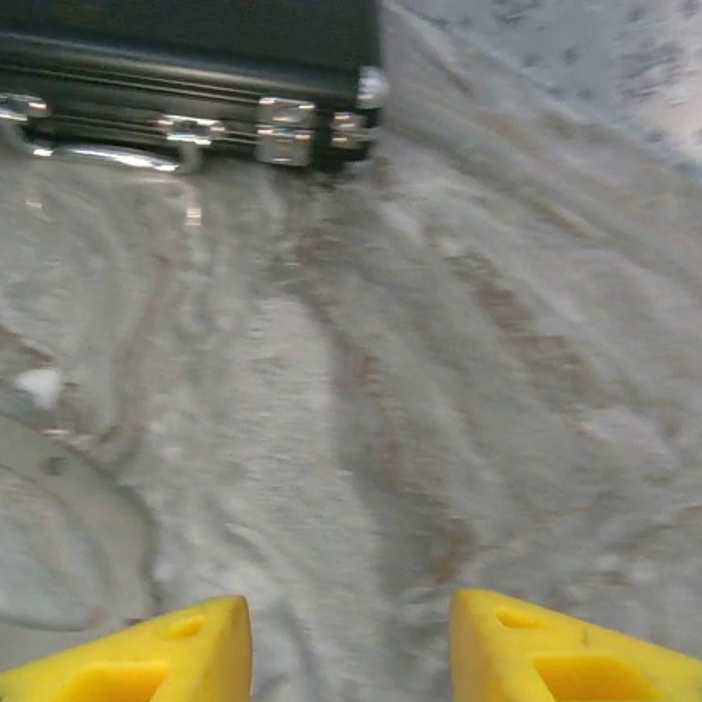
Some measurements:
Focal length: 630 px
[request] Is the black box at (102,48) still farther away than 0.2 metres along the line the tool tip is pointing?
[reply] Yes
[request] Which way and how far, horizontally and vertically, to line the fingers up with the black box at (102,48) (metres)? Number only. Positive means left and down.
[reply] 0.121, -0.092
